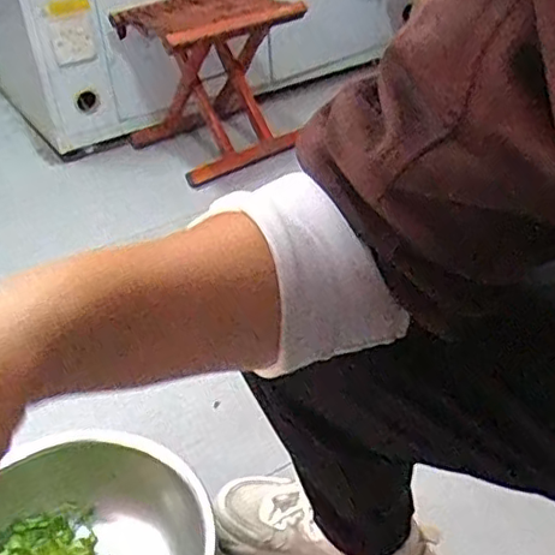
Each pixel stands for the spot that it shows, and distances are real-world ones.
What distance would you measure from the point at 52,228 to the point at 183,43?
2.272 feet

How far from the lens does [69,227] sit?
66.85 inches

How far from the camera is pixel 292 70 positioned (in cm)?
167.0

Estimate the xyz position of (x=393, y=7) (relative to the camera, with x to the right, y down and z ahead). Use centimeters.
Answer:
(31.0, -72.2, 183.5)

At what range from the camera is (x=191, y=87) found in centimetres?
139.0

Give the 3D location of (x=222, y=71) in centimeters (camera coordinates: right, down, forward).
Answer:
(-11.5, -43.3, 143.4)

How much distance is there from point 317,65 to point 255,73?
253 mm

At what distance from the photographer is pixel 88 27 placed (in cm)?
139.9

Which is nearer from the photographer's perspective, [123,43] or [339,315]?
[339,315]

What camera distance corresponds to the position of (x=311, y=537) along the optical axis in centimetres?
65.8

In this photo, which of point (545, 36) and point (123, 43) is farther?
point (123, 43)

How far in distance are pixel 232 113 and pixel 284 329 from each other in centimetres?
134.0

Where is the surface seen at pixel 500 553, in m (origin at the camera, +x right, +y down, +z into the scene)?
(0.234, 0.290, 0.711)

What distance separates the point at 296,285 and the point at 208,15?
45.92 inches

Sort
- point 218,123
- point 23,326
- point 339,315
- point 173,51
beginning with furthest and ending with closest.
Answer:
1. point 218,123
2. point 173,51
3. point 339,315
4. point 23,326

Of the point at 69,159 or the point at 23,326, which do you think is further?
the point at 69,159

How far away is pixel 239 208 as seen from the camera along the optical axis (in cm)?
29.3

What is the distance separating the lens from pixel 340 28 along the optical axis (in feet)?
5.759

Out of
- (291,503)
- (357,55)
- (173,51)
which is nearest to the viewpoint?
(291,503)

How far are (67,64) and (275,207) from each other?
1.259m

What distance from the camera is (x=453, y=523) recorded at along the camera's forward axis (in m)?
0.735

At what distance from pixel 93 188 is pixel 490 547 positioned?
124.7 cm

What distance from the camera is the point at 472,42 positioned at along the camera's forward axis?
0.783 ft
